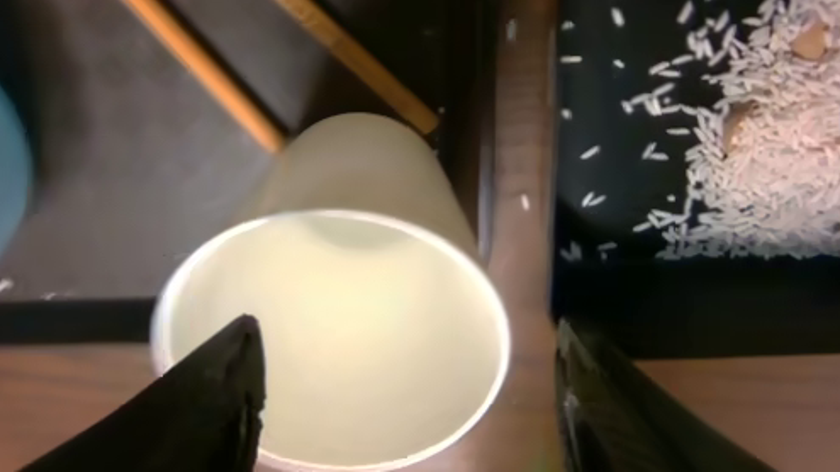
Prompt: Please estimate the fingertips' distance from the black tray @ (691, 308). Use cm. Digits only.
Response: 14.8

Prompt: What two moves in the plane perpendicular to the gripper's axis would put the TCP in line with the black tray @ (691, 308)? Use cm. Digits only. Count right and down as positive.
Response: 10.4, 5.9

